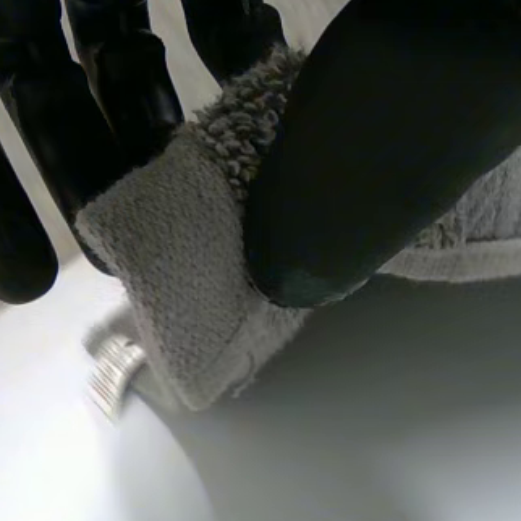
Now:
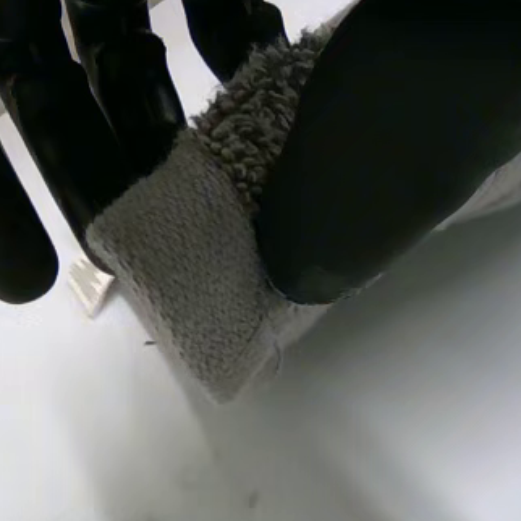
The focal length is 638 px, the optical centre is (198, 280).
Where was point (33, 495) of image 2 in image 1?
out of view
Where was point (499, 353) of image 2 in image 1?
out of view
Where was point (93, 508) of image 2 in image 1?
out of view
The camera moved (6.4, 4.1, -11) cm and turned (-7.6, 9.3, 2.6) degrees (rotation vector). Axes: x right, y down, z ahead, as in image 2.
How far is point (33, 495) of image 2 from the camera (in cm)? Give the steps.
In image 1: out of view, so can't triangulate
Estimated depth ≈ 27.0 cm
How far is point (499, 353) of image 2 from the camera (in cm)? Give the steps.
In image 1: out of view, so can't triangulate
Estimated depth ≈ 21.7 cm
